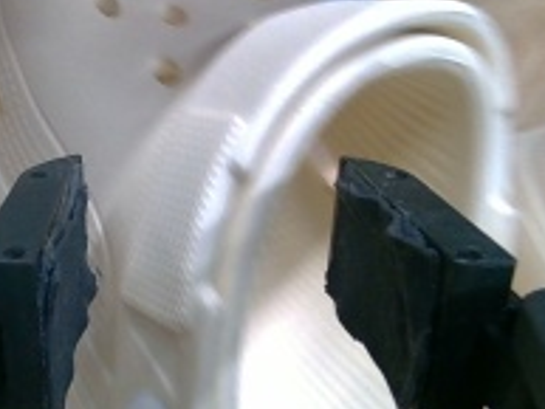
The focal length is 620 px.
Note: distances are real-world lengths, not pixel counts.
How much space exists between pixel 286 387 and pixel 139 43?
4.23 inches

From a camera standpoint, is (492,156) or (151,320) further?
(492,156)

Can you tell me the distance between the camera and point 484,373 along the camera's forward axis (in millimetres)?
83

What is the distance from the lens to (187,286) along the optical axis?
100 millimetres

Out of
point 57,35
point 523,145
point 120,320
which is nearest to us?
point 120,320

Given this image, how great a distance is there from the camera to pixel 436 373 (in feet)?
0.271

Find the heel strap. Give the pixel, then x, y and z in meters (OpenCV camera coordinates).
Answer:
[187, 210], at (-0.015, 0.001, 0.104)

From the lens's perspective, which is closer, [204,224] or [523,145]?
[204,224]

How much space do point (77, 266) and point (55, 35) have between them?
7.8cm

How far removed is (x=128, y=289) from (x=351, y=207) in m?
0.038

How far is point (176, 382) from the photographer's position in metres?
0.104

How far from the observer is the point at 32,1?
5.66 inches

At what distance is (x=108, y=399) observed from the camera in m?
0.117

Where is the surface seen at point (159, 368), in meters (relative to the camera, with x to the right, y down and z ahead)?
(-0.020, 0.029, 0.106)

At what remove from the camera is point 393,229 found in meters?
0.088

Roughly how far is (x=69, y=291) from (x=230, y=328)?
0.097 feet

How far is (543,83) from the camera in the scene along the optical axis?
1.186 feet

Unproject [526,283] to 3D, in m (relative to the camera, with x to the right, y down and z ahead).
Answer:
(0.085, 0.027, 0.233)
